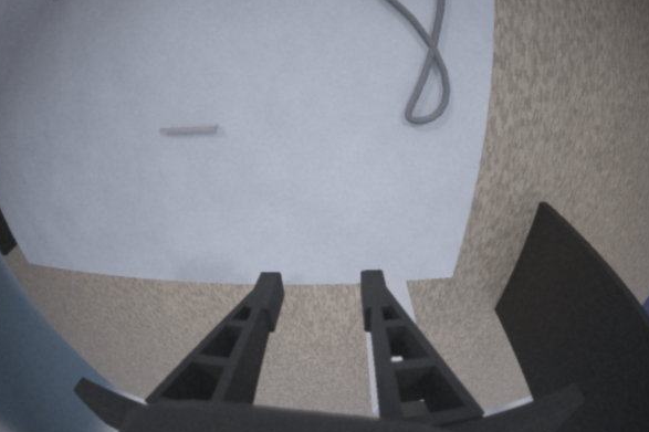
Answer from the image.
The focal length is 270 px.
Tell me if point (253, 81) is further right than the fingers. (Y/N) Answer: N.
if the hand moves 0.03 meters straight ahead, does it still fall short of point (253, 81)
(Y/N) Answer: Y.
